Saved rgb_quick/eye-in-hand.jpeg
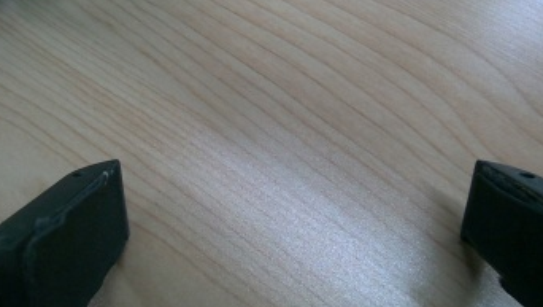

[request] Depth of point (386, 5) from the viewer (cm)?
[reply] about 13.8 cm
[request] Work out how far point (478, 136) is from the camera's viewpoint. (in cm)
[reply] about 11.2 cm
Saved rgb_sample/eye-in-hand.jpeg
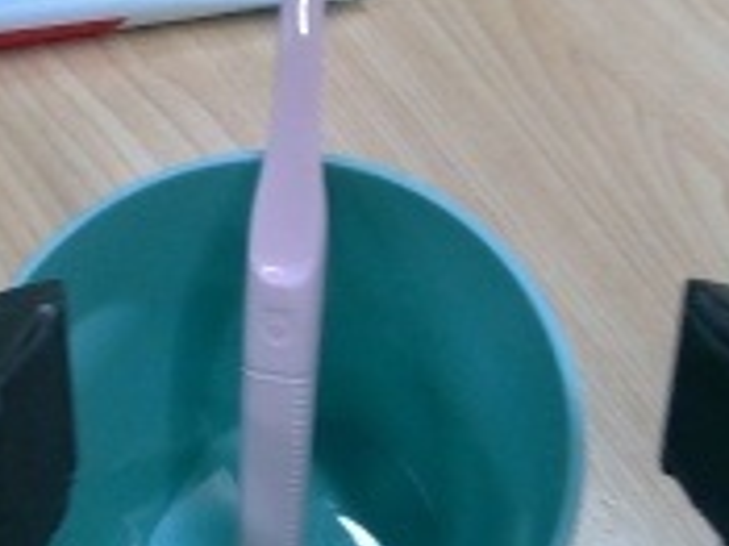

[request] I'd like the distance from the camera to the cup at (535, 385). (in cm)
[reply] about 12.9 cm
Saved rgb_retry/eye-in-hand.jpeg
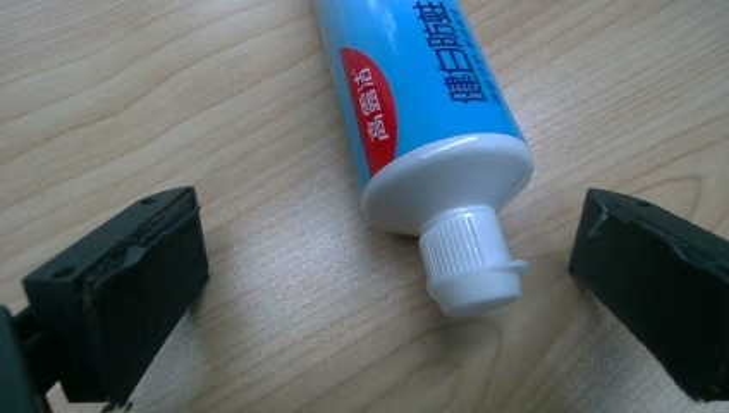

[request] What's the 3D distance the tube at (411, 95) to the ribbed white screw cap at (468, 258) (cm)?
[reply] about 3.4 cm
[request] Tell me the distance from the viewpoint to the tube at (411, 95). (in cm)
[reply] about 7.4 cm
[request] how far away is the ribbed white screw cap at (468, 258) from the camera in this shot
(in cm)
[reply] about 6.9 cm
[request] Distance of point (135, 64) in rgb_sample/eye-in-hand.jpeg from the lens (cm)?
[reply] about 28.3 cm
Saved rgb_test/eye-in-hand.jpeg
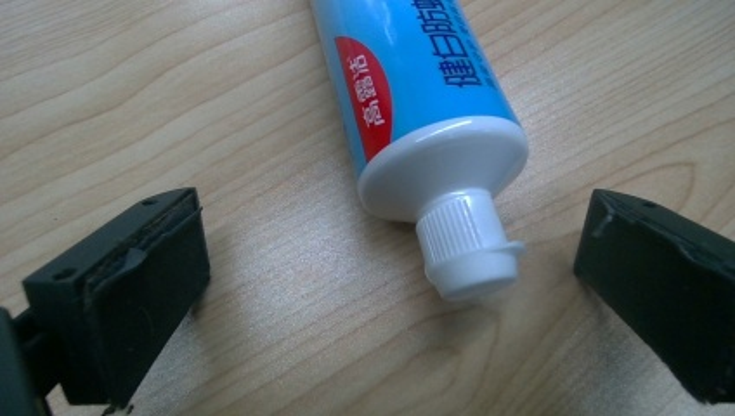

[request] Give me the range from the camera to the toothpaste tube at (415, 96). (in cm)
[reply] about 7.3 cm
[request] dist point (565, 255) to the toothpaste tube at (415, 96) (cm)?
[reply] about 6.0 cm
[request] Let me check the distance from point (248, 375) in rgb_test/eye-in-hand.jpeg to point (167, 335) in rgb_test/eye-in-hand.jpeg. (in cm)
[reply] about 2.4 cm
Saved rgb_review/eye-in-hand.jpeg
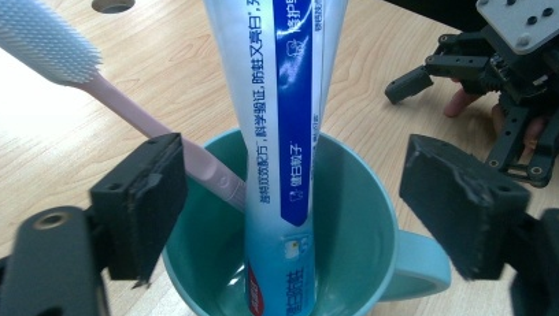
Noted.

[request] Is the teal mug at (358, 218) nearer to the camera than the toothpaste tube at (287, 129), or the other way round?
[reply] the toothpaste tube
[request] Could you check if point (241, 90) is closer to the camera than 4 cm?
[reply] nope
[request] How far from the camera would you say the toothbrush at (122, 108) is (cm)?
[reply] about 9.1 cm
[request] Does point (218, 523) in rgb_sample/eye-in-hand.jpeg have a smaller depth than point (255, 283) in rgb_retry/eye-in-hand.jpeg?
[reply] nope
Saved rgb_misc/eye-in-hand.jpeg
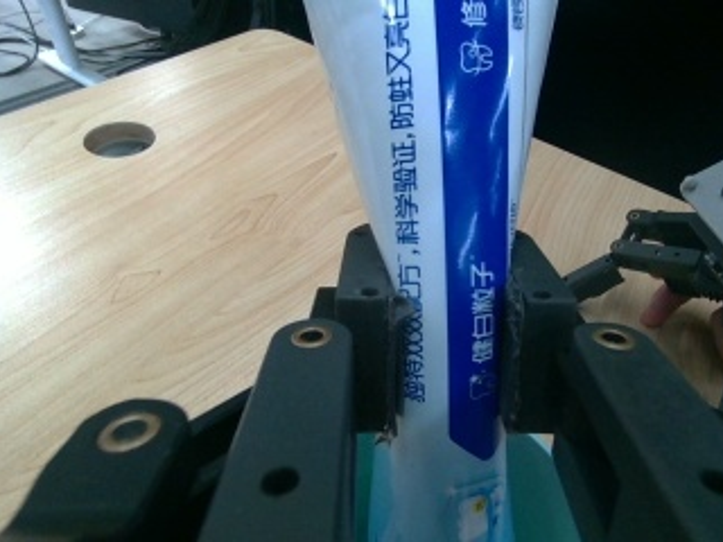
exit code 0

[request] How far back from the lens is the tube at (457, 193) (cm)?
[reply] about 8.1 cm
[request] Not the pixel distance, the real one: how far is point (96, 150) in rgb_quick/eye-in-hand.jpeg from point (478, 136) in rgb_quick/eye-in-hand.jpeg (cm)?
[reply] about 12.3 cm
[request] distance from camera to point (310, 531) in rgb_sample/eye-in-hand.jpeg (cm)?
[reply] about 20.8 cm
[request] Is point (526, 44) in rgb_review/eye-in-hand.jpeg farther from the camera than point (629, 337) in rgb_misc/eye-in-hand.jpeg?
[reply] yep
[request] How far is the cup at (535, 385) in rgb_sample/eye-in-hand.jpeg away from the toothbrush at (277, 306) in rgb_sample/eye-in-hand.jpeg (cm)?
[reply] about 4.1 cm
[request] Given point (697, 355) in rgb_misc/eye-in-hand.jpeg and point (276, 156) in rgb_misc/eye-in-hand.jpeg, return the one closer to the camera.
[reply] point (697, 355) in rgb_misc/eye-in-hand.jpeg
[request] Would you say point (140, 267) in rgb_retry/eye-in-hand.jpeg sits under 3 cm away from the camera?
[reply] nope
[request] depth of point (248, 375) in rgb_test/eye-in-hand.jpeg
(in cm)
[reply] about 8.6 cm
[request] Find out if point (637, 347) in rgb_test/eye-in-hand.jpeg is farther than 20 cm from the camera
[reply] nope
